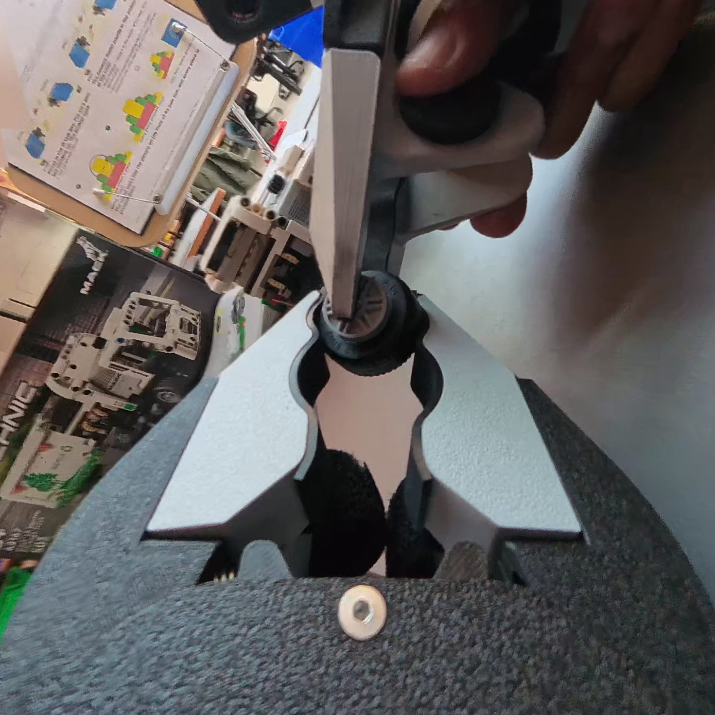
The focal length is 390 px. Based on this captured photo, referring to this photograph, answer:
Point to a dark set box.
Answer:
[69, 404]

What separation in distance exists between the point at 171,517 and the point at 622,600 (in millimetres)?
69

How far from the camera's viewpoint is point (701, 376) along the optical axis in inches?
3.90

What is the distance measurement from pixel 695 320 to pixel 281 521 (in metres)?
0.118

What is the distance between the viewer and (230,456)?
0.253ft

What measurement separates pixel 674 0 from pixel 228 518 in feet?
0.560

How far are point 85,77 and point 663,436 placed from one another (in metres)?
0.713

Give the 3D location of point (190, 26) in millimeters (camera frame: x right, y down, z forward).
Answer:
(-216, -431, 496)

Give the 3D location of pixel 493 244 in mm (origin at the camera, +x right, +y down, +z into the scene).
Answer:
(63, -53, 178)

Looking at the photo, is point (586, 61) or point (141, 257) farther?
point (141, 257)

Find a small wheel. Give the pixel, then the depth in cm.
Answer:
(370, 330), 10.6 cm

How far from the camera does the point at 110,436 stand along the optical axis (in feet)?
1.557

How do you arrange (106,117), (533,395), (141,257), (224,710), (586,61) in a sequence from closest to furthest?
(224,710)
(533,395)
(586,61)
(141,257)
(106,117)

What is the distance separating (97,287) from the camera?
0.460 metres

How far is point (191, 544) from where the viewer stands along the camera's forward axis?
0.063 metres

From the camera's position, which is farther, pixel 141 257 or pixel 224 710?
pixel 141 257

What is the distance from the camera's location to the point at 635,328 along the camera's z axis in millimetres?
116

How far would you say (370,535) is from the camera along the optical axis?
0.102 m

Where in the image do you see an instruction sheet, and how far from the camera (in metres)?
(105, 76), 0.508 metres

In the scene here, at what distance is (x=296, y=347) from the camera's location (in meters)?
0.106
